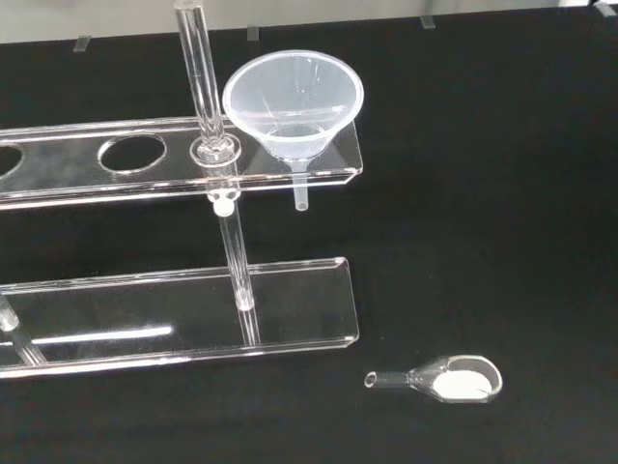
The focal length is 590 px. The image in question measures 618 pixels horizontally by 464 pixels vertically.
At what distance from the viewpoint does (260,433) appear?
0.456m

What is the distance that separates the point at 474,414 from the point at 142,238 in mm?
361

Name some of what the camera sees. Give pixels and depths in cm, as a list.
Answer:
- funnel (294,104): 40.5 cm

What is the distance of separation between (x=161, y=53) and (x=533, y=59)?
20.92 inches

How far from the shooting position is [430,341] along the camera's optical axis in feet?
1.674

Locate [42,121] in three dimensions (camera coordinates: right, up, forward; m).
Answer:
(-0.344, 0.143, 0.759)

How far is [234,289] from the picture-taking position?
1.685ft

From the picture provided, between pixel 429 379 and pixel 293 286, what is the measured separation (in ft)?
0.505

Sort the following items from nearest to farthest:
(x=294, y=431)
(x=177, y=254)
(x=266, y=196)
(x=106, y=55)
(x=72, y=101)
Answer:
(x=294, y=431) → (x=177, y=254) → (x=266, y=196) → (x=72, y=101) → (x=106, y=55)

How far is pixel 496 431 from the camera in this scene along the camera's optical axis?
45.2cm

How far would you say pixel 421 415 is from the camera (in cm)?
46.3

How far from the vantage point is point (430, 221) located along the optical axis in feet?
2.010

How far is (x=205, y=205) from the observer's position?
640 mm

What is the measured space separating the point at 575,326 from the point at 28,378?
0.468m

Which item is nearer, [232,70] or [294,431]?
[294,431]

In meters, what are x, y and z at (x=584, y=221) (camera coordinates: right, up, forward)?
(0.278, 0.011, 0.606)

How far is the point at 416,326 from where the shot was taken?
0.522 meters

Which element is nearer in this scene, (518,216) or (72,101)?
(518,216)
